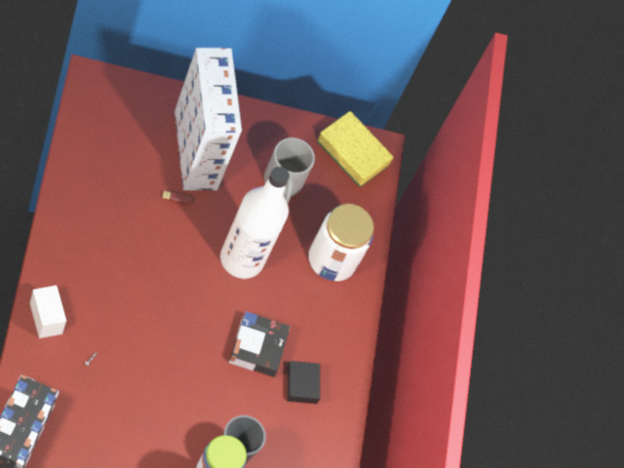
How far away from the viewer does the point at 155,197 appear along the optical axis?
139.44 inches

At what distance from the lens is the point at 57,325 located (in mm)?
3351

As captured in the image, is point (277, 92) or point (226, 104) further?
point (277, 92)

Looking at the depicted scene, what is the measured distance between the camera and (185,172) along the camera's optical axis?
3.539m

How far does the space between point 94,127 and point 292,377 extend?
562 millimetres

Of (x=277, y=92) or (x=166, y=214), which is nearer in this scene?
(x=166, y=214)

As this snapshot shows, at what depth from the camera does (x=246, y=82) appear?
3.952m

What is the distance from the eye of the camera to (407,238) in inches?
148.61

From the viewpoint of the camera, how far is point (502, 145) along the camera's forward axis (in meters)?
4.880

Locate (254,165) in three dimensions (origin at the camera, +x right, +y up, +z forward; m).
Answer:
(-0.099, 0.119, 3.614)

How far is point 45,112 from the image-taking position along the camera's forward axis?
4.644 m

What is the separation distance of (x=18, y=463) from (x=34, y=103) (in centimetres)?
159.6

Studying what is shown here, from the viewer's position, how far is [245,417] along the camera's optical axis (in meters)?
3.295

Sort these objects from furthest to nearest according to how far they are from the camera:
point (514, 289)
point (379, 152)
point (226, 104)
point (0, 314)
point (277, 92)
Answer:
point (514, 289), point (0, 314), point (277, 92), point (379, 152), point (226, 104)

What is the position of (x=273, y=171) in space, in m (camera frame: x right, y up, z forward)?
(-0.060, 0.099, 3.267)

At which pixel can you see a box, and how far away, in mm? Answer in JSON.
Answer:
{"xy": [259, 344], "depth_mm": 3431}

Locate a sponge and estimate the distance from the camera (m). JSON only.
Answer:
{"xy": [355, 149], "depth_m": 3.635}

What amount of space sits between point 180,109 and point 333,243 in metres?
0.370

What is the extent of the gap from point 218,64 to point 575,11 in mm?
1869
